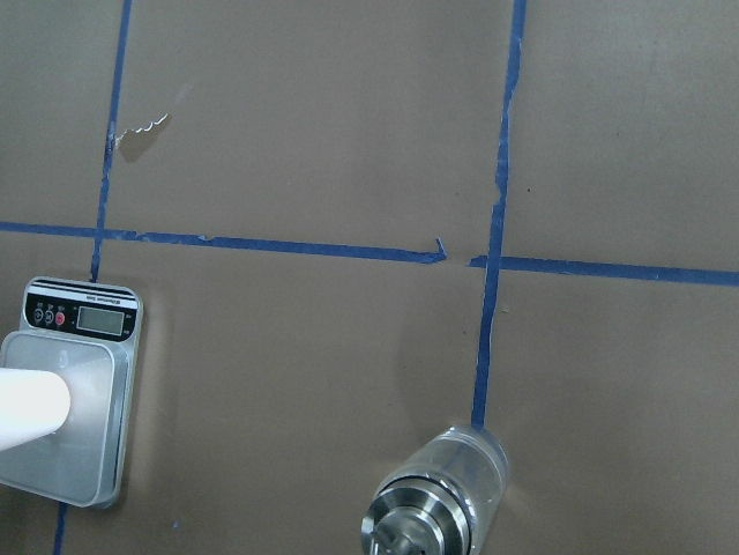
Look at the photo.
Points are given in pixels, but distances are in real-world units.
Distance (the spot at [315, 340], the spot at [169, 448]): 0.178 metres
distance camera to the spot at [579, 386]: 0.388 metres
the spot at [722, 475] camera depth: 0.355 metres
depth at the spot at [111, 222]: 0.535 metres
